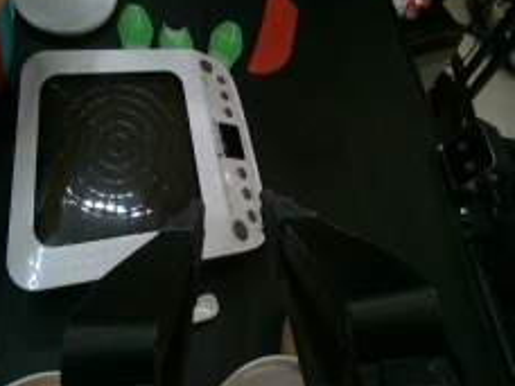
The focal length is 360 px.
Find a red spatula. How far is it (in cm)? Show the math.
Location: (276, 12)
Endpoints: (264, 7), (297, 15)
Size in the image = √((297 − 264)² + (15 − 7)²) = 34 px
Actual size ≈ 3.7 cm
Depth = focal length × actual size ÷ size in the image = 360 × 3.7 ÷ 34 = 39.2 cm
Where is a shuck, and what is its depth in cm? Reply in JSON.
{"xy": [227, 37], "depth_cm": 33.3}
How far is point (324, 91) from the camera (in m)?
0.352
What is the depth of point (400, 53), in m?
0.405
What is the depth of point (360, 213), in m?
0.301
